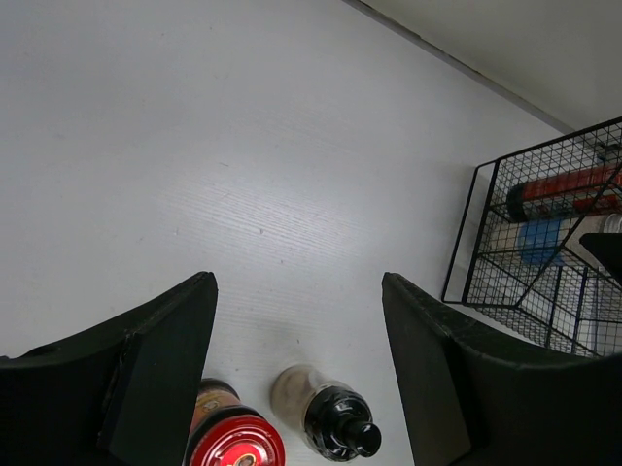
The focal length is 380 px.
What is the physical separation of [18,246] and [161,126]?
0.165 metres

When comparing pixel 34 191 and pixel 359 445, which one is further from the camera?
pixel 34 191

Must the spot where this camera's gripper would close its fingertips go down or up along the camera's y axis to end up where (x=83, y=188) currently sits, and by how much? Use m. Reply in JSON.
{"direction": "up", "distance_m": 0.061}

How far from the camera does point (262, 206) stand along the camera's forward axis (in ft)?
1.375

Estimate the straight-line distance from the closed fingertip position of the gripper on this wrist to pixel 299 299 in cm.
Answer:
28.3

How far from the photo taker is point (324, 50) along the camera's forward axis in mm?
477

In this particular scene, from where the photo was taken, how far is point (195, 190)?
0.388 metres

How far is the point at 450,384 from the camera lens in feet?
0.248

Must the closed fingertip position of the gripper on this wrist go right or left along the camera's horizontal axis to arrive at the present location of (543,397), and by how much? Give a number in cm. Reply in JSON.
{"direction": "right", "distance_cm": 3.6}

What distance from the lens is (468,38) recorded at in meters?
0.560

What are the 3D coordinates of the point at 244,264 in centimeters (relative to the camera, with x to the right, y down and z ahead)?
(-7.3, 2.8, 40.3)

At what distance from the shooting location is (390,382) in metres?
0.470

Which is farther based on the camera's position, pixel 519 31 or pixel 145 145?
pixel 519 31

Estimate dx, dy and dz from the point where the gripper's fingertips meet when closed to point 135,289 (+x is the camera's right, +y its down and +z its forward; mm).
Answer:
(-161, 32, 204)

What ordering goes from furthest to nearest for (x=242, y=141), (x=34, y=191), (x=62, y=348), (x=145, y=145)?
(x=242, y=141)
(x=145, y=145)
(x=34, y=191)
(x=62, y=348)

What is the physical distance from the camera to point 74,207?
0.338 meters

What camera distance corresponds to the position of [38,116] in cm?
33.3

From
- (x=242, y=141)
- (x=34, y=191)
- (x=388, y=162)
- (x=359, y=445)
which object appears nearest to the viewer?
(x=359, y=445)

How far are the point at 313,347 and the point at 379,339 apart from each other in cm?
9.1

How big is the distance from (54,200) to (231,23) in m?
0.265

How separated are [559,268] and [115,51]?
0.701m

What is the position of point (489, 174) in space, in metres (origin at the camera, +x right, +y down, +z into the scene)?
(0.274, -0.100, 0.590)

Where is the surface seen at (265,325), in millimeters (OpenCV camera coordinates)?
(-51, 93, 406)

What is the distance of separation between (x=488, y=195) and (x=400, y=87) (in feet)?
0.645

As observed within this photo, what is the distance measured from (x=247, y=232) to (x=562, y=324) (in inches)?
21.37

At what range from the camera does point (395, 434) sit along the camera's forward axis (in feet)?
1.527

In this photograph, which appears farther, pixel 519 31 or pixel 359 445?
pixel 519 31
